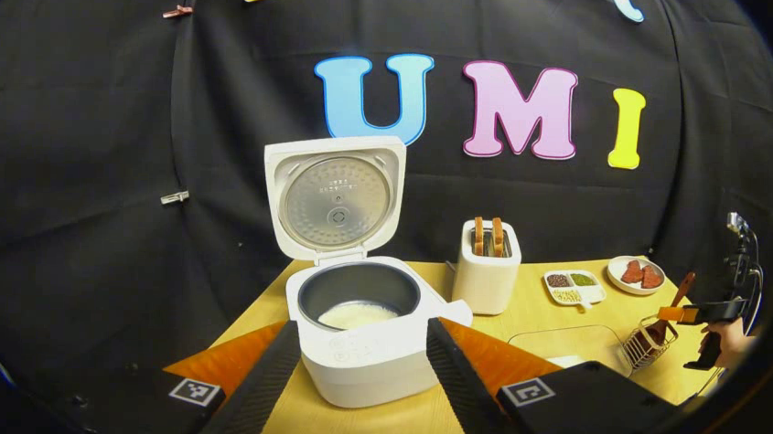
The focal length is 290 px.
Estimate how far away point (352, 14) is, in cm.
68.5
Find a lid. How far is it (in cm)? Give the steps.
Position in the image: (335, 174)
Edge pixels: (269, 203), (401, 195)
Size in pixels = √((401 − 269)² + (203 − 195)²) = 132 px
Actual size ≈ 23.6 cm
Distance = focal length × actual size ÷ size in pixels = 290 × 23.6 ÷ 132 = 51.8 cm
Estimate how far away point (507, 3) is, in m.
0.602
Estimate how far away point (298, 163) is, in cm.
44.7
